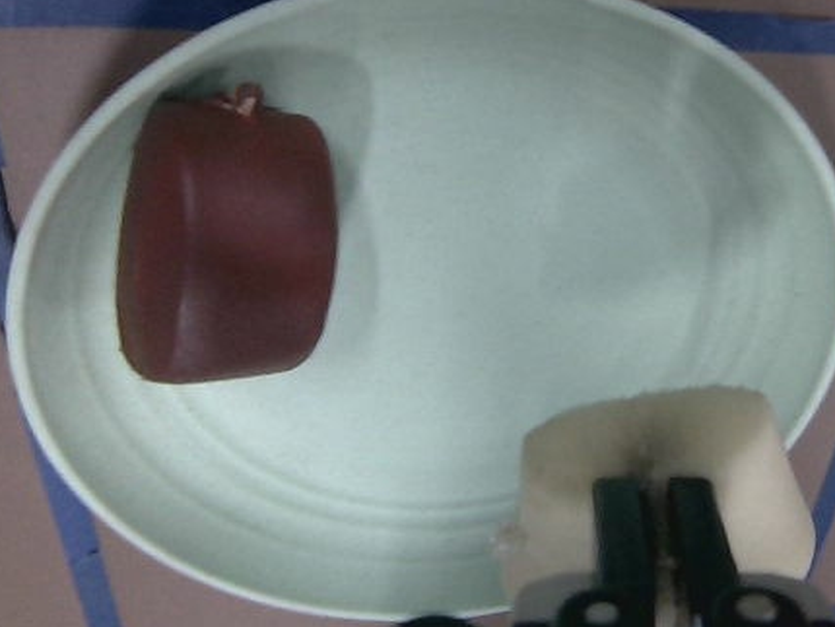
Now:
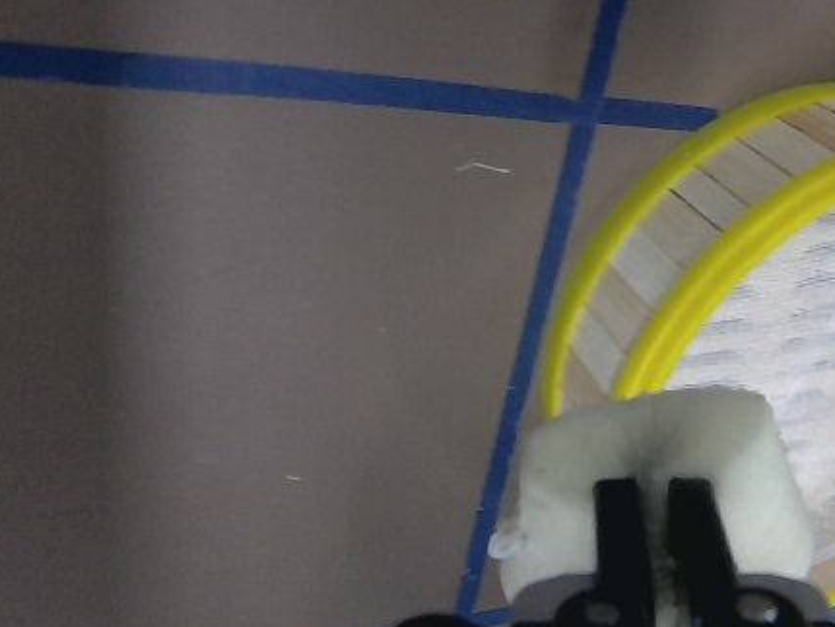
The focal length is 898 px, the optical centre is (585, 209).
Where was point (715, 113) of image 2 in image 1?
out of view
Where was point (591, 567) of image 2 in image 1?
moved
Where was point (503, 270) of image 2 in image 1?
out of view
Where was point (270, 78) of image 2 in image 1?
out of view
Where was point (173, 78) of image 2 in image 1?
out of view
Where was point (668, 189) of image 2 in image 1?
out of view
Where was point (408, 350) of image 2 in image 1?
out of view
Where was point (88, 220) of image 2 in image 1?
out of view
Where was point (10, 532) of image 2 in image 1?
out of view
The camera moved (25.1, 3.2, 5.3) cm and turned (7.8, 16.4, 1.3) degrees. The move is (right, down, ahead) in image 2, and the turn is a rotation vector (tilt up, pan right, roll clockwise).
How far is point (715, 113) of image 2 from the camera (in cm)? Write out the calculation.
In image 1: out of view, so can't triangulate
Estimated depth ≈ 33.6 cm
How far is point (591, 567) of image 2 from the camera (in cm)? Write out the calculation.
In image 1: it moved, so can't triangulate
Estimated depth ≈ 15.8 cm
